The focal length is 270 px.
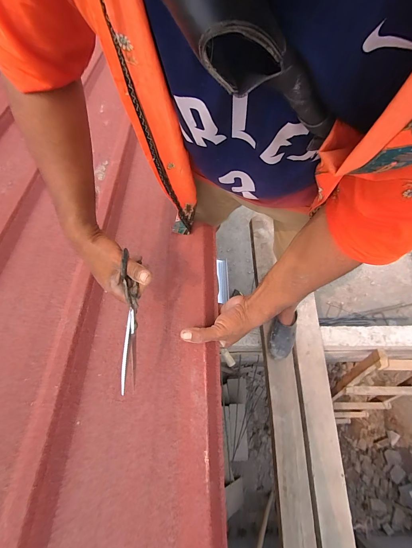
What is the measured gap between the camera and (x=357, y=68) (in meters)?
0.169

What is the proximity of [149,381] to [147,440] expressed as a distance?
9.2 centimetres

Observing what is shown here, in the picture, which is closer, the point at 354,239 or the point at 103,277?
the point at 354,239

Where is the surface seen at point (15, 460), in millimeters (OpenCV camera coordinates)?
(-295, 290, 416)

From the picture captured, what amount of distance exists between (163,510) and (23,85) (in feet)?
1.976

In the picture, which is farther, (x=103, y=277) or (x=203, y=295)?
(x=203, y=295)

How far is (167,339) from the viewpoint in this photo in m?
0.525

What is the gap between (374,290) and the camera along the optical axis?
1783mm

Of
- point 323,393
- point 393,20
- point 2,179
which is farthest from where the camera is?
point 323,393

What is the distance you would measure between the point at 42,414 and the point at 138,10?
52.6 centimetres

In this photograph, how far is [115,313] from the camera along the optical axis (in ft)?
1.821

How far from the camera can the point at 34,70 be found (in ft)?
1.031

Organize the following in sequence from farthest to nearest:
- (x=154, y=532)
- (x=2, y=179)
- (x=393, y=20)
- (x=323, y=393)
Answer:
(x=323, y=393), (x=2, y=179), (x=154, y=532), (x=393, y=20)

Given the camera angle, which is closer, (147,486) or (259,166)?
(259,166)

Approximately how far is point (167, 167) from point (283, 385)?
3.279ft

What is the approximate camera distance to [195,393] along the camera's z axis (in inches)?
17.12

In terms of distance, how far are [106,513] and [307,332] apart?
1011mm

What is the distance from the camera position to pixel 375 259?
1.122ft

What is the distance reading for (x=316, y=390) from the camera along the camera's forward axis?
111.1 centimetres

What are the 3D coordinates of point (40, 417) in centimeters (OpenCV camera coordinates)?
(-26.6, 23.1, 43.1)

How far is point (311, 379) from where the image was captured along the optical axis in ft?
3.693

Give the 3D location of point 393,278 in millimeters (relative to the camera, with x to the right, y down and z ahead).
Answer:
(1265, 34, 1813)

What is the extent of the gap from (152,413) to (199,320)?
0.578 ft
